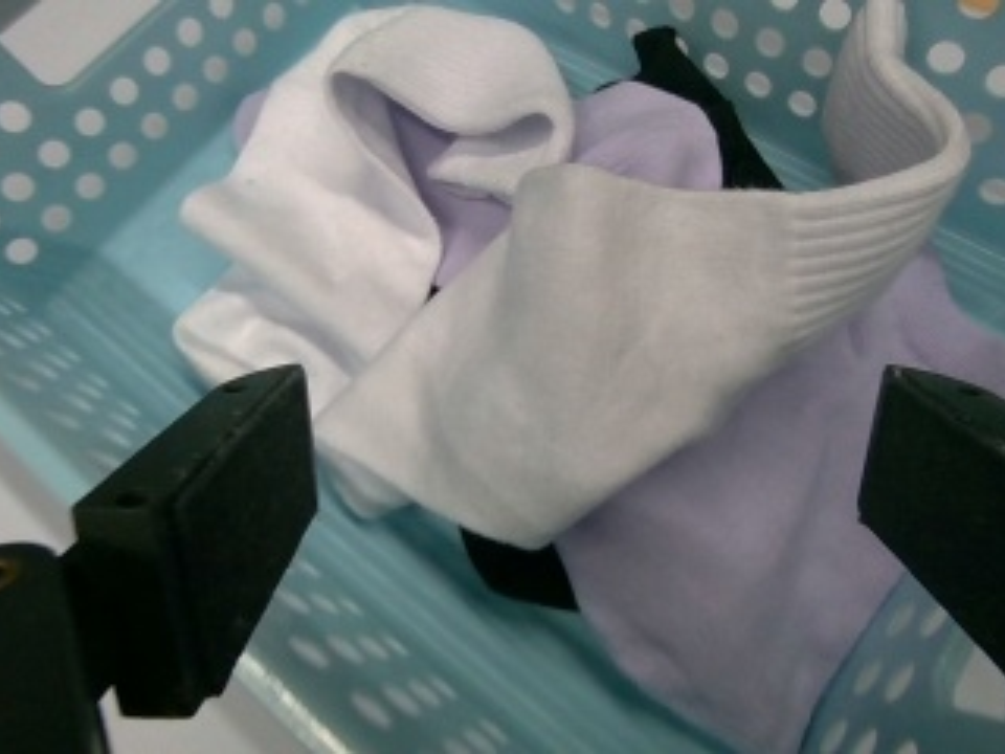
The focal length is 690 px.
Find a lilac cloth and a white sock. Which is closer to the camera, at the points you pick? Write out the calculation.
Lilac cloth: pixel (733, 573), depth: about 15.8 cm
White sock: pixel (648, 290), depth: about 13.7 cm
Depths: 13.7 < 15.8
Closer: white sock
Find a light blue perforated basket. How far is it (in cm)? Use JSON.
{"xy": [39, 268], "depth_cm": 22.5}
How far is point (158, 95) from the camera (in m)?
0.228
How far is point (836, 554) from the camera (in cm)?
17.2
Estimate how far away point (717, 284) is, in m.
0.137
